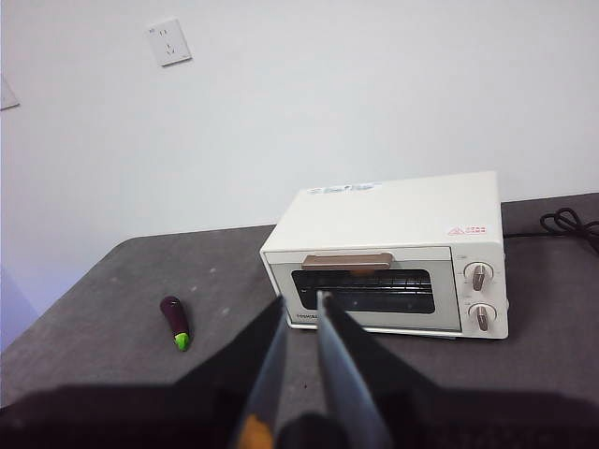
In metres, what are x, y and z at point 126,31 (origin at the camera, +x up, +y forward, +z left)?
(0.439, 0.970, 0.412)

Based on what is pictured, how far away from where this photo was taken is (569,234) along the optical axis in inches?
32.24

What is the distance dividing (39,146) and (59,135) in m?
0.09

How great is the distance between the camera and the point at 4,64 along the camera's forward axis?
3.570 ft

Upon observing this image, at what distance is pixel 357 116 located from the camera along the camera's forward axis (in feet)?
3.13

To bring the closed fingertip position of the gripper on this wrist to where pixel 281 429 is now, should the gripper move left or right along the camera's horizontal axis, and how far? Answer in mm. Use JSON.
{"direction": "left", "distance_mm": 37}

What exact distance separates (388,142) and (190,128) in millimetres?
498

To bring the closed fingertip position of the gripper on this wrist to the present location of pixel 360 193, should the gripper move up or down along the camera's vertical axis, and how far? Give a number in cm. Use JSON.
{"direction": "up", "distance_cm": 8.0}

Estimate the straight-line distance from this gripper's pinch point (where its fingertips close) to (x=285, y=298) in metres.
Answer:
0.61

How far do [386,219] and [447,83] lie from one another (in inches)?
15.37

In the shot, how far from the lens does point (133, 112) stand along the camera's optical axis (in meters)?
1.09

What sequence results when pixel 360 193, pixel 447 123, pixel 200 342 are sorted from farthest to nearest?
pixel 447 123
pixel 200 342
pixel 360 193

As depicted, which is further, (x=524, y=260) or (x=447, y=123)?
(x=447, y=123)

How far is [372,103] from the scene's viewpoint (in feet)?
3.05

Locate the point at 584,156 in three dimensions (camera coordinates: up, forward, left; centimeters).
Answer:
(14.0, 89.1, -58.3)

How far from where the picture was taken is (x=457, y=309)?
0.62 meters

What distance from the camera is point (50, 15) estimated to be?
3.245ft

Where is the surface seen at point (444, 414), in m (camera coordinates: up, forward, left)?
(-0.024, 0.054, -0.017)

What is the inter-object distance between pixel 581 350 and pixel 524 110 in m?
0.49

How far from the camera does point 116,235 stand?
4.391 ft

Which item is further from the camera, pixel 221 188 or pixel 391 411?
pixel 221 188

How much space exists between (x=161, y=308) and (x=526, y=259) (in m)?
0.74

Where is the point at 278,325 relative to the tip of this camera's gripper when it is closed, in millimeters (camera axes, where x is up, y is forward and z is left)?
(0, -28, 7)

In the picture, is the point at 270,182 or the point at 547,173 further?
the point at 270,182

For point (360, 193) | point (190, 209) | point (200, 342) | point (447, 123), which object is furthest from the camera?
point (190, 209)

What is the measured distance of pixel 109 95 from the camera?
3.521ft

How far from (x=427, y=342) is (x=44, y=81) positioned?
3.651 ft
